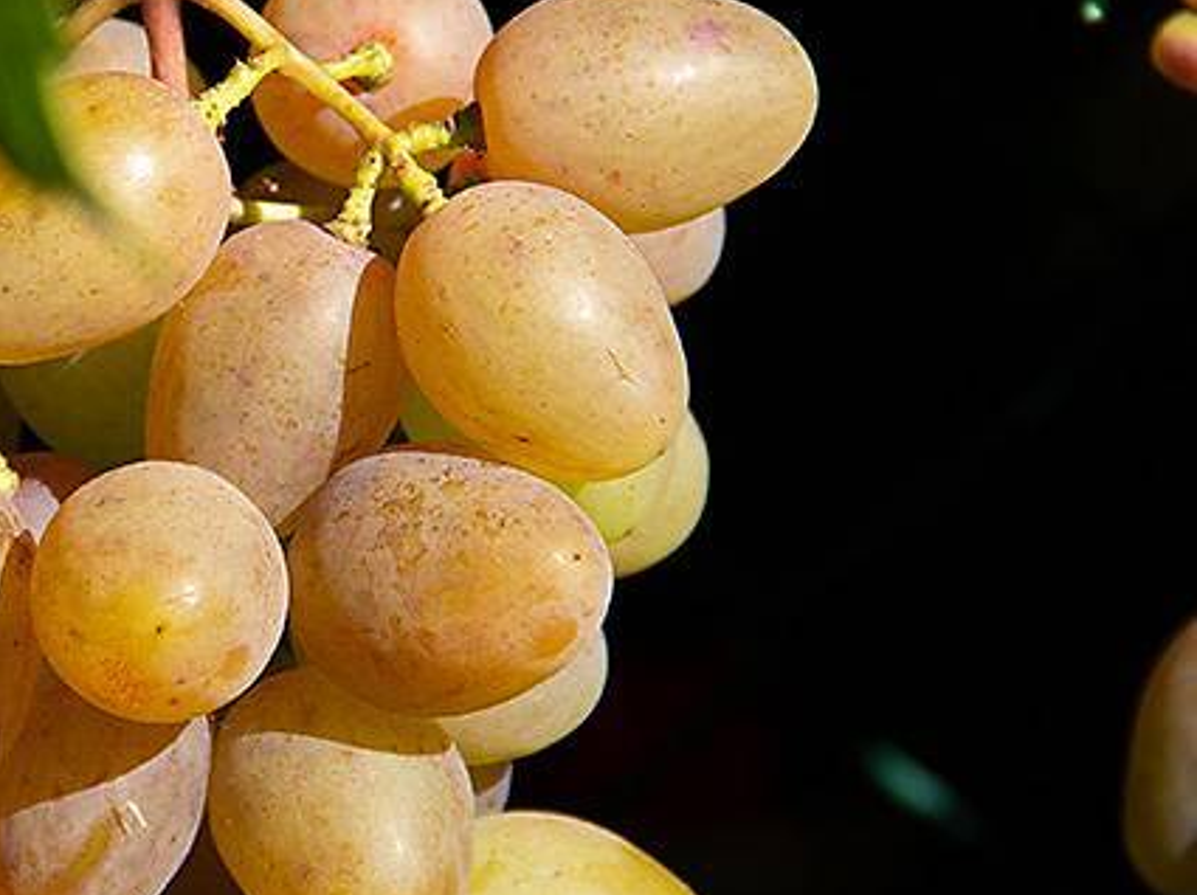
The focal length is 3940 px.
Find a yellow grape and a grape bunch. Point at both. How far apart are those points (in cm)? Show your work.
Yellow grape: pixel (643, 99), depth ~ 37.0 cm
Grape bunch: pixel (176, 550), depth ~ 34.6 cm
Offset across the image ~ 6.1 cm
Depth offset = 37.0 - 34.6 = 2.4 cm
Total distance = sqrt(offset across the image**2 + depth offset**2) = sqrt(6.1**2 + 2.4**2) = 6.6 cm
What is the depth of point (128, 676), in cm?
34.8
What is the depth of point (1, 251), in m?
0.349
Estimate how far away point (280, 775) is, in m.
0.367
